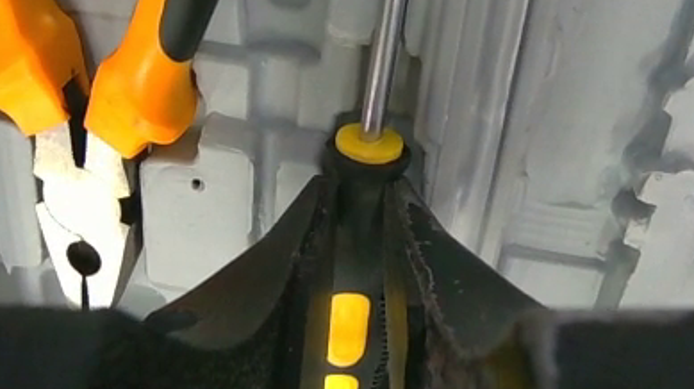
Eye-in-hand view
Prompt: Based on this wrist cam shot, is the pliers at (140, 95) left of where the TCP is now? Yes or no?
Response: yes

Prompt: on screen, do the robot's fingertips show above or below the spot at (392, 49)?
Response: below

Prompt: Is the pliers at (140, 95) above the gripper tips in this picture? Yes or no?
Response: yes

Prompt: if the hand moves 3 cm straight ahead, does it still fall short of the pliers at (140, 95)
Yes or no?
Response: no

